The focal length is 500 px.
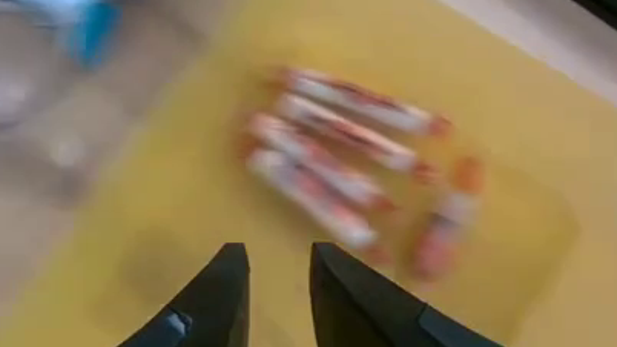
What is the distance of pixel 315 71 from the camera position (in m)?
0.248

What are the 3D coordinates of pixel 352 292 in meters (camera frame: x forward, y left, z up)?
(0.084, -0.007, -0.020)

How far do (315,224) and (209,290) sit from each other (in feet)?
0.526

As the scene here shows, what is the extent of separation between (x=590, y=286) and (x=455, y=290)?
0.058m

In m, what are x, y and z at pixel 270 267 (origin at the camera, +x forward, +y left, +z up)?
(0.235, 0.018, -0.044)

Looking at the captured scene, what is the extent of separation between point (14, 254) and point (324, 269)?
0.201 m

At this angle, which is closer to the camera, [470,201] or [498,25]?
[470,201]

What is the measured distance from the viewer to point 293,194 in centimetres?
23.0

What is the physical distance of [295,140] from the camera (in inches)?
9.22

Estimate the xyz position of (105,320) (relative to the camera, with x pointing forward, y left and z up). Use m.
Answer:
(0.228, 0.097, -0.070)

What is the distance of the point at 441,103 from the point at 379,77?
31 mm

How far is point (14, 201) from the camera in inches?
9.26

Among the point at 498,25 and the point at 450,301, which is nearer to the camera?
the point at 450,301

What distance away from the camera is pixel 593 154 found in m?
0.248

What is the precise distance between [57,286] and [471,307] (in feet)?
0.643

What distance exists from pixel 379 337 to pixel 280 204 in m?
0.169

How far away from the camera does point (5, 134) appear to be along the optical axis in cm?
24.0

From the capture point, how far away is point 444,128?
24.4 cm

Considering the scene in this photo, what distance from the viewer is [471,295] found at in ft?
0.779

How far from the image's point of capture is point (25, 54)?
24.7cm
